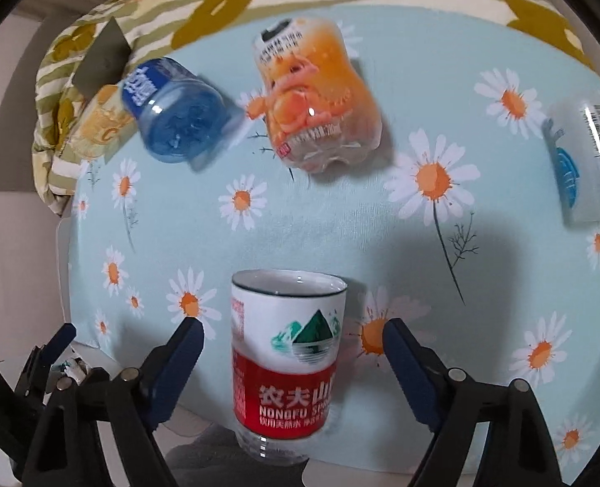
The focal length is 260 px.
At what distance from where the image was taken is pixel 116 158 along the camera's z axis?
0.235 meters

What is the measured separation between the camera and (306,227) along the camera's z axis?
16.5cm

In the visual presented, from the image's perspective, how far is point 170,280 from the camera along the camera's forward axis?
0.683ft

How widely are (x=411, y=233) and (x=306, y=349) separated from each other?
0.092 metres

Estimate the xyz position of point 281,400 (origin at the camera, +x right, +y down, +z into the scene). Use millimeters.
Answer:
(-9, 79, 111)

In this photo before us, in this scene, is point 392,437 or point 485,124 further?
point 392,437

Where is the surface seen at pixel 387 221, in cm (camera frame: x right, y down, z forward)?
(5.3, -1.3, 14.9)

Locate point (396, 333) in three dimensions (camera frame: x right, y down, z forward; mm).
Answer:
(40, 37, 96)

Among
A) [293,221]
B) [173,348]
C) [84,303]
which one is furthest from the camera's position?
[84,303]

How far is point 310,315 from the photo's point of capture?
109 millimetres

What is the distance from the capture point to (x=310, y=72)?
100 mm

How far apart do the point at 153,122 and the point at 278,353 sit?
0.527ft

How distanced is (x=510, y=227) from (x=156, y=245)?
11.14 inches

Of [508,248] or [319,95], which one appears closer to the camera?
[319,95]

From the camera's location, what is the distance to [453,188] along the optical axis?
0.440 ft

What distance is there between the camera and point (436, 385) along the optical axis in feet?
0.210

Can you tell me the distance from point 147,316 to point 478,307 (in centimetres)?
28.9

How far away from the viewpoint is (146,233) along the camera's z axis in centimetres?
21.7

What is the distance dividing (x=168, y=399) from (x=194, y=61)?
0.278 m

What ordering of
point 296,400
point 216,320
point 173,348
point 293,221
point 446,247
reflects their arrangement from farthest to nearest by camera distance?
point 216,320
point 293,221
point 446,247
point 296,400
point 173,348

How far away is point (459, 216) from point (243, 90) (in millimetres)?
183

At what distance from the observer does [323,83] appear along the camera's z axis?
0.099 metres
